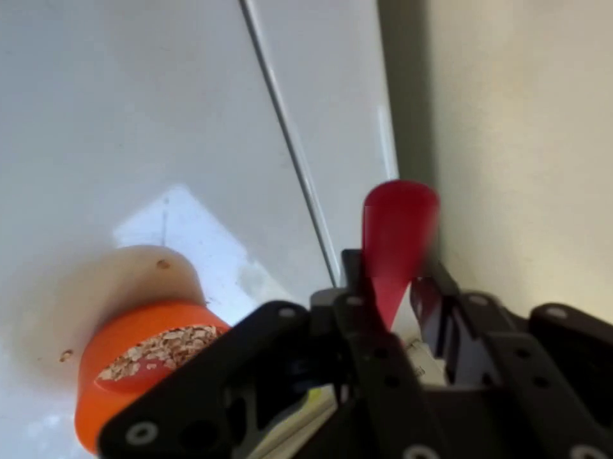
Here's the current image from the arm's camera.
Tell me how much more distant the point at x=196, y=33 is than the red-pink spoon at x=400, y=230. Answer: About 0.106 m
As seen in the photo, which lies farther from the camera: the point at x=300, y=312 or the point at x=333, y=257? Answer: The point at x=333, y=257
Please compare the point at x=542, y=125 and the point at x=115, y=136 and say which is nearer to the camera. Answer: The point at x=115, y=136
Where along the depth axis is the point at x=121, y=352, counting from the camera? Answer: About 0.274 m
